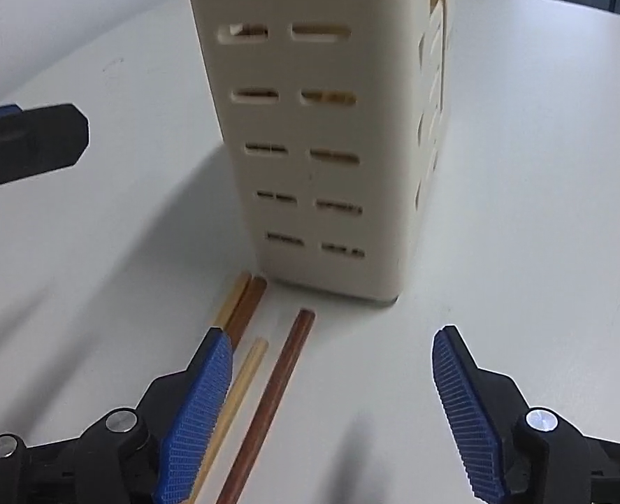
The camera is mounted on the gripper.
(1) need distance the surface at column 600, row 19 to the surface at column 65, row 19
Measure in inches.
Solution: 37.7 in
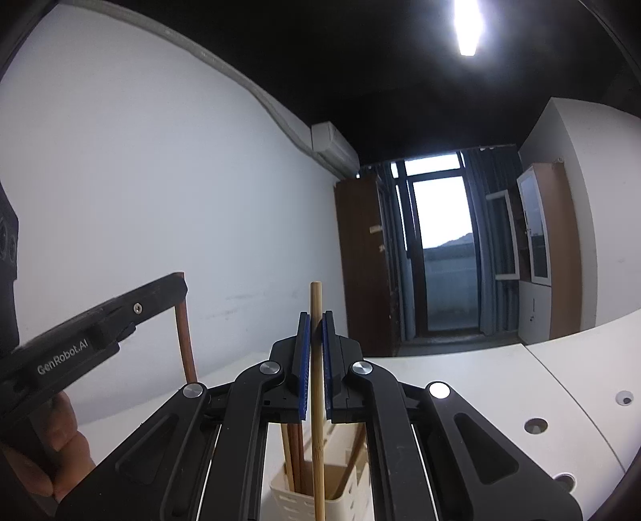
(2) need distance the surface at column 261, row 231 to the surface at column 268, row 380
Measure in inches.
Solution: 50.2 in
